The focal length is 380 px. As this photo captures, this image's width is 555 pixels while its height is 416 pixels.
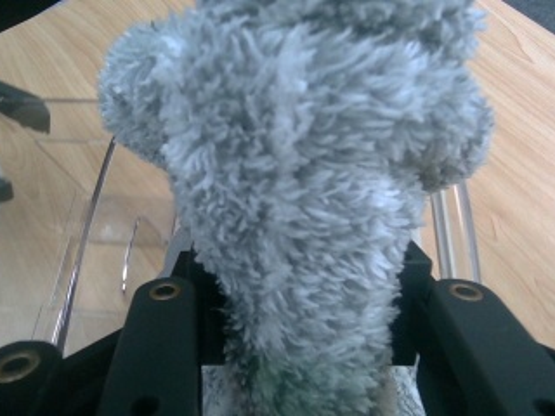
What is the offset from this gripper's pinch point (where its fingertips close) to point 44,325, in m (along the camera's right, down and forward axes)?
(-0.178, 0.082, 0.160)

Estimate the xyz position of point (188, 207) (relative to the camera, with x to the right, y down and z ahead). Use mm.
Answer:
(-16, 0, 68)

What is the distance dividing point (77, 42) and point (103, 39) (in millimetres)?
28

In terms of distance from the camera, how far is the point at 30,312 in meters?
0.28

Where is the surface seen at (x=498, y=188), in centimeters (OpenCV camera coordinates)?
(18.2, -1.7, 32.0)

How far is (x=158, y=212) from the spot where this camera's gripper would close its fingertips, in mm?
223

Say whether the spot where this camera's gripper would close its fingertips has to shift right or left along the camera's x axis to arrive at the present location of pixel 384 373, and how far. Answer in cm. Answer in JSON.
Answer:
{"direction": "right", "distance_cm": 1.9}

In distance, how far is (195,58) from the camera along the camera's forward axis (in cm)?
6.0

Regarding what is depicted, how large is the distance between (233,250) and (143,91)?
33mm

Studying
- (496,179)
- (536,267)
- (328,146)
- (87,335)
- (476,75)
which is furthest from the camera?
(476,75)

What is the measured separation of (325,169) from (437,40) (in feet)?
0.09

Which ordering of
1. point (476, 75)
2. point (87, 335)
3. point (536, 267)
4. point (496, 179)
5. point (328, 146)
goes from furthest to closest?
point (476, 75)
point (496, 179)
point (536, 267)
point (87, 335)
point (328, 146)

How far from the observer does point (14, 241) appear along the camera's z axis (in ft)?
0.98

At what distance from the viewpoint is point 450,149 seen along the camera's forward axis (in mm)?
66

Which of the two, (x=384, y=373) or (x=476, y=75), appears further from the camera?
(x=476, y=75)

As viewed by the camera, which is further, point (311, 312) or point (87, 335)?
point (87, 335)

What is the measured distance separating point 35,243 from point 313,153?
12.44 inches

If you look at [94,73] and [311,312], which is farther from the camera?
[94,73]

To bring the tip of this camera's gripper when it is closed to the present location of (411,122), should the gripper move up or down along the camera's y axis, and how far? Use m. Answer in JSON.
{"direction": "up", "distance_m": 0.020}

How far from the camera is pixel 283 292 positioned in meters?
0.07

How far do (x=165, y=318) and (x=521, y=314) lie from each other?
29.6 cm

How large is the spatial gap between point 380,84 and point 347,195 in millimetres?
18

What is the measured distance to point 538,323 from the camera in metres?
0.28

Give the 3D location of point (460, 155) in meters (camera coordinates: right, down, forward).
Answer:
(0.032, -0.009, 0.068)

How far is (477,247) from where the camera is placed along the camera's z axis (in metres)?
0.30

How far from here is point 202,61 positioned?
0.196 feet

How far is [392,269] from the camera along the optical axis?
0.235ft
